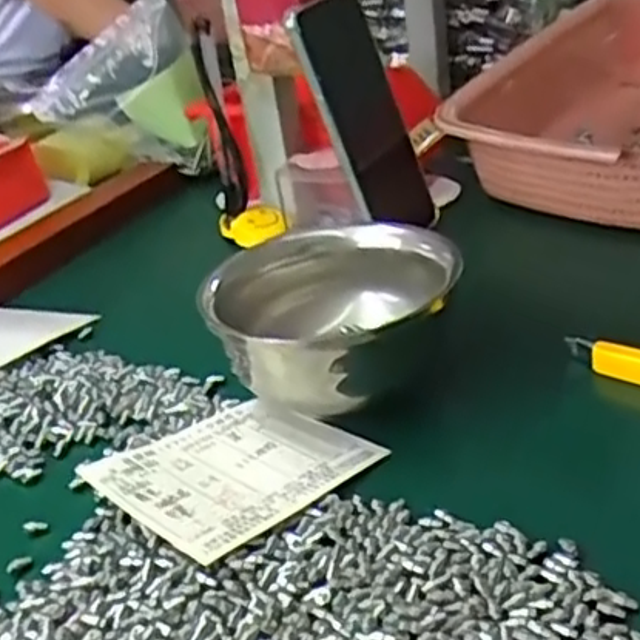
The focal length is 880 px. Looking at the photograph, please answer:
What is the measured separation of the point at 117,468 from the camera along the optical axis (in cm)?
39.6

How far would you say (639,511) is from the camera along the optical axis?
452 millimetres

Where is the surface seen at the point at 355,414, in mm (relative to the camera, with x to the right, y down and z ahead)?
(17, 45, 415)

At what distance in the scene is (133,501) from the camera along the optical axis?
1.230 ft

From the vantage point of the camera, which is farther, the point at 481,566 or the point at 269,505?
the point at 269,505

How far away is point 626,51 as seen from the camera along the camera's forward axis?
790mm

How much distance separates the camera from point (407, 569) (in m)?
0.33

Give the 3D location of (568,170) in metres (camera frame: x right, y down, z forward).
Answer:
(0.158, -0.095, 0.558)

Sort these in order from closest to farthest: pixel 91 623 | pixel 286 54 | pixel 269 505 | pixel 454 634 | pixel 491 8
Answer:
pixel 454 634 < pixel 91 623 < pixel 269 505 < pixel 286 54 < pixel 491 8

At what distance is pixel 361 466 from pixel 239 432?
0.07 m

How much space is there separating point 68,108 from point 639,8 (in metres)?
0.49

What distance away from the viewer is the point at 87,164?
2.572 ft

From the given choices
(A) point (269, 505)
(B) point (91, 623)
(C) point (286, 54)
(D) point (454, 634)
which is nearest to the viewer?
(D) point (454, 634)

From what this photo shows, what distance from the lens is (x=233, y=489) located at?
38.3cm

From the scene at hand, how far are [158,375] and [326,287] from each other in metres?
0.11

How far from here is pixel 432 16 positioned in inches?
33.03

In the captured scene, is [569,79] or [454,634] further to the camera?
[569,79]

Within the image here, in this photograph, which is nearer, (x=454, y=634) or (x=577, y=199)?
(x=454, y=634)

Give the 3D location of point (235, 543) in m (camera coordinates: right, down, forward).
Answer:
(-0.033, 0.088, 0.348)

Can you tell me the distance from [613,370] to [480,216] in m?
0.25

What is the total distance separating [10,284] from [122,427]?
1.380 ft

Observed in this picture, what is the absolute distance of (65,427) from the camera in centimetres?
46.2

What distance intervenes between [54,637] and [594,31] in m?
0.69
